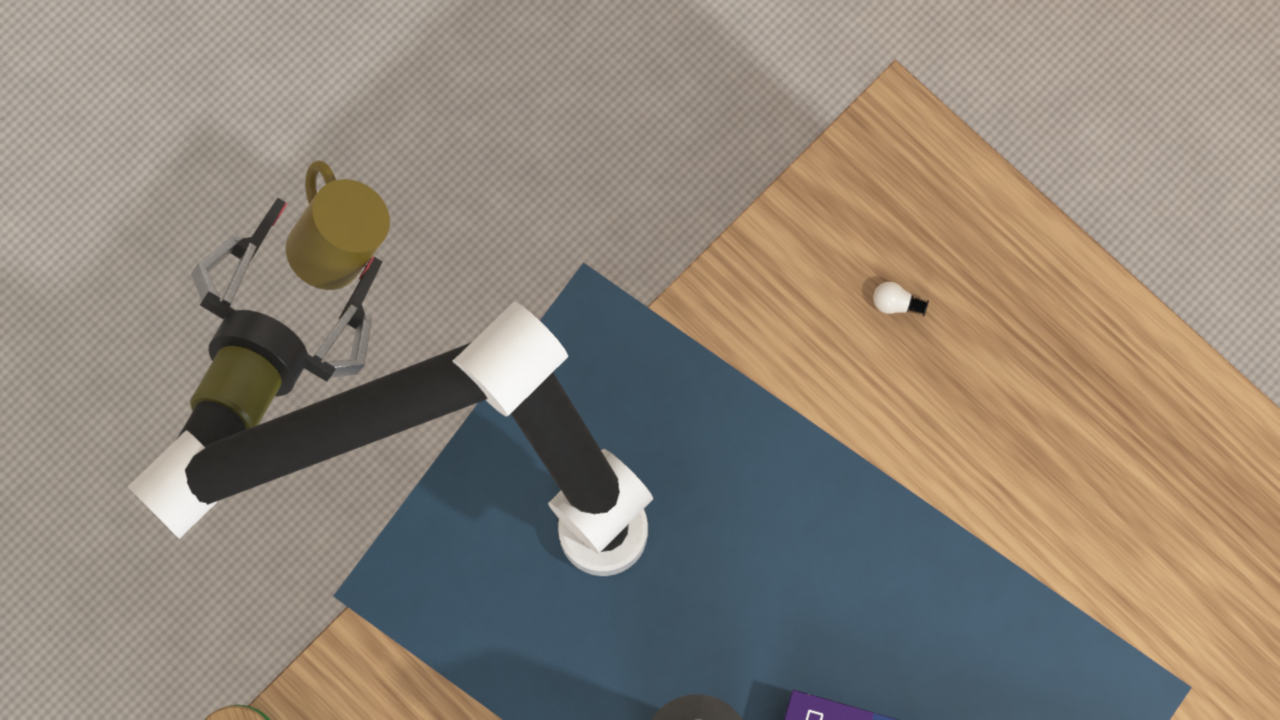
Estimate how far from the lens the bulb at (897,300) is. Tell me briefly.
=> Depth: 2.72 meters.
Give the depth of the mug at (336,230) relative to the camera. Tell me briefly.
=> Somewhere near 2.55 meters.
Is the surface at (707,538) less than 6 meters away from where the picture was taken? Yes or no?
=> Yes.
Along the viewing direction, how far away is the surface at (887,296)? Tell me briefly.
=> I'd estimate 2.72 meters.
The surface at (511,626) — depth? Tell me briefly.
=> 2.68 meters or so.
